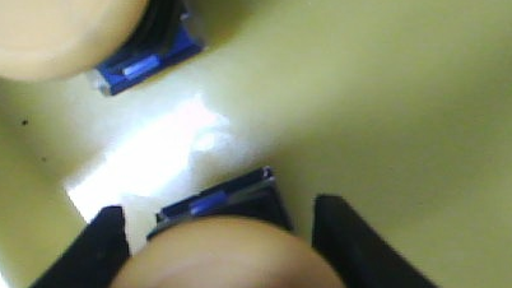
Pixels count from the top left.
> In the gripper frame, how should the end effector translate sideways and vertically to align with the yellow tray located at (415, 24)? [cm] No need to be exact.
Move the gripper 5 centimeters to the right and 3 centimeters up.
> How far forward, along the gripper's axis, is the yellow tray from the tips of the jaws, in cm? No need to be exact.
6 centimeters forward.
